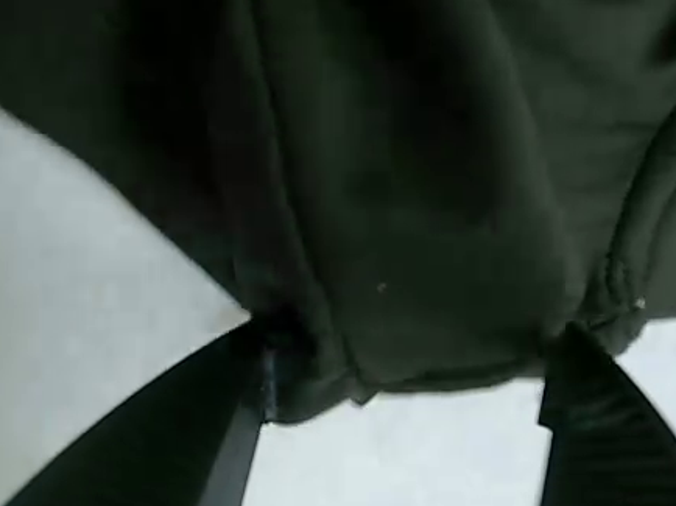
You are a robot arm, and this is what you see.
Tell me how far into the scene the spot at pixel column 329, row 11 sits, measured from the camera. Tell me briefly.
The distance from the camera to the spot at pixel column 329, row 11 is 4.6 inches.
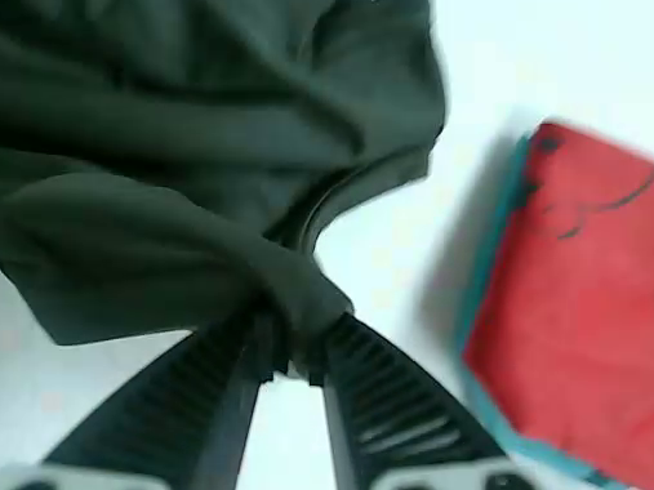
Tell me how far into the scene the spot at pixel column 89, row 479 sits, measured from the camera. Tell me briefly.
The distance from the camera to the spot at pixel column 89, row 479 is 3.0 inches.
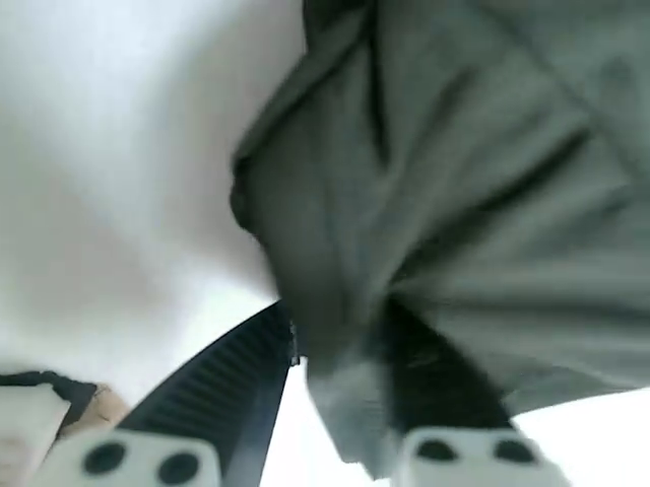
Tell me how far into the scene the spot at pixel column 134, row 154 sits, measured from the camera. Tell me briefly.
The distance from the camera to the spot at pixel column 134, row 154 is 4.2 inches.
